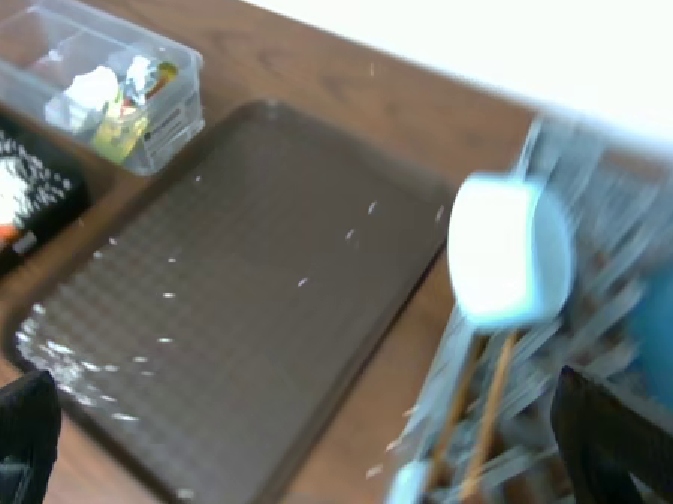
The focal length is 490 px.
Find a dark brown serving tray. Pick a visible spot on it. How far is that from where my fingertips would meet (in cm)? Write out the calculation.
Where the fingertips would meet: pixel (305, 410), depth: about 9.5 cm
Dark brown serving tray: pixel (207, 332), depth: about 44.7 cm
Ahead = object depth - fingertip depth = 44.7 - 9.5 = 35.2 cm
Right of the fingertips: about -9.1 cm
Down from the fingertips: about 5.8 cm
Distance = sqrt(ahead^2 + right^2 + down^2) = sqrt(35.2^2 + (-9.1)^2 + 5.8^2) = 36.8 cm
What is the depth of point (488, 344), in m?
0.43
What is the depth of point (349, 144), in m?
0.58
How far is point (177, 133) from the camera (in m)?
0.55
